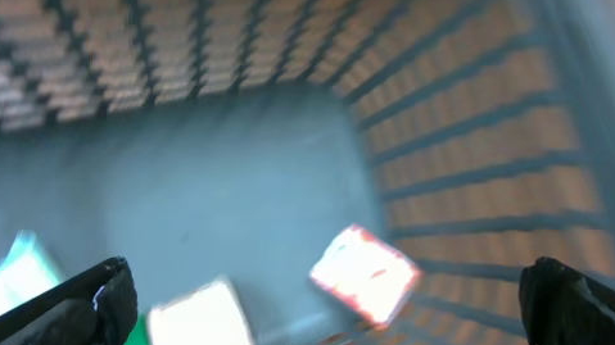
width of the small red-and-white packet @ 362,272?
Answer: 8.3 cm
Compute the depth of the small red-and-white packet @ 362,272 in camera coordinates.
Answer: 37.8 cm
